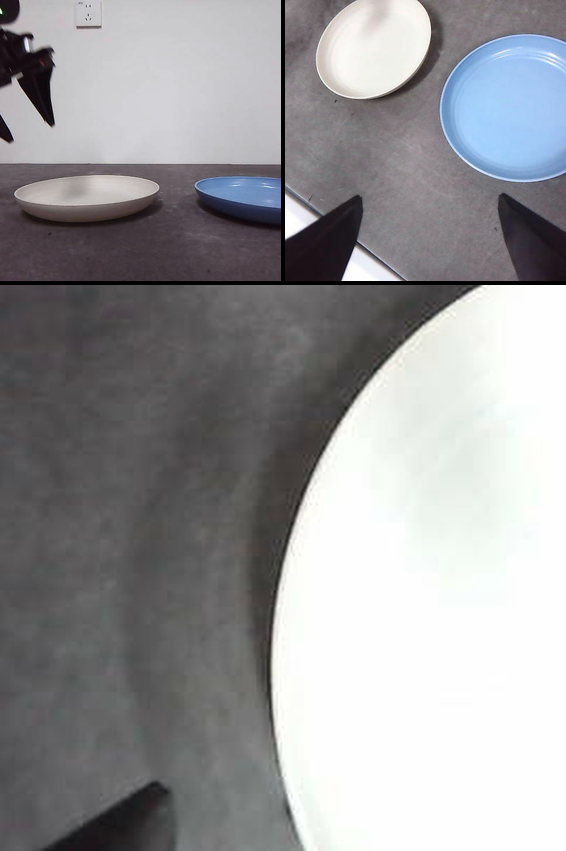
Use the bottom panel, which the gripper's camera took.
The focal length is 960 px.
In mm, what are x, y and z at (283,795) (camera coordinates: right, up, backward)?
(0, -53, -226)

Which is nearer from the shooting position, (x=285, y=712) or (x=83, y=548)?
(x=285, y=712)

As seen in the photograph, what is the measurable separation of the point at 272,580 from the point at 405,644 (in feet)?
0.114

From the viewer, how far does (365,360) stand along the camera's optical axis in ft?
0.769

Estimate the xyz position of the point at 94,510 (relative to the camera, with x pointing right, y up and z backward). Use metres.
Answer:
(-0.041, 0.013, -0.223)

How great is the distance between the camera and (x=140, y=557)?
0.735 feet

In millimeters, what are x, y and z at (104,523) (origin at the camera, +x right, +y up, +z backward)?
(-38, 10, -223)

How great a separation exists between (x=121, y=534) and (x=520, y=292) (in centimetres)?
10.6

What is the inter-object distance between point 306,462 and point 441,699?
66 millimetres

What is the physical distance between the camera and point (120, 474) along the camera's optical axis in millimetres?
224

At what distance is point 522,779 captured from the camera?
23.0cm

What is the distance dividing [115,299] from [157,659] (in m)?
0.081

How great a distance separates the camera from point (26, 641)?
0.220m

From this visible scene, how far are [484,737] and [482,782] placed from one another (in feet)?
0.035

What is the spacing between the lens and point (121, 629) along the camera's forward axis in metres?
0.223

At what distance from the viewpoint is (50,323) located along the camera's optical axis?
0.736ft

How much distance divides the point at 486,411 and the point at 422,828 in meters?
0.102

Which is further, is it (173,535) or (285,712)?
(173,535)

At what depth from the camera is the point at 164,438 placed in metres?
0.226

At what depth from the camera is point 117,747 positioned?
0.221 m
